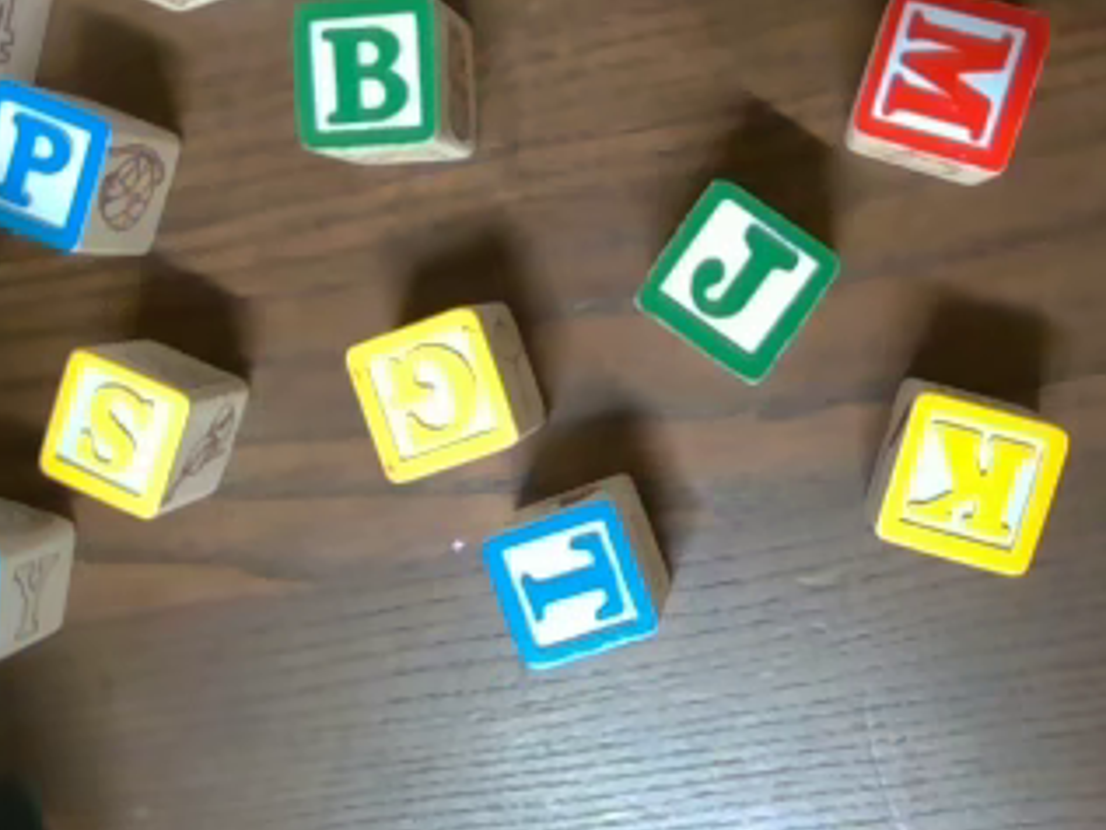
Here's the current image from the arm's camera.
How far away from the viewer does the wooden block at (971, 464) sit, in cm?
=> 21.9 centimeters
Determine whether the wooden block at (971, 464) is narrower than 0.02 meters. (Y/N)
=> N
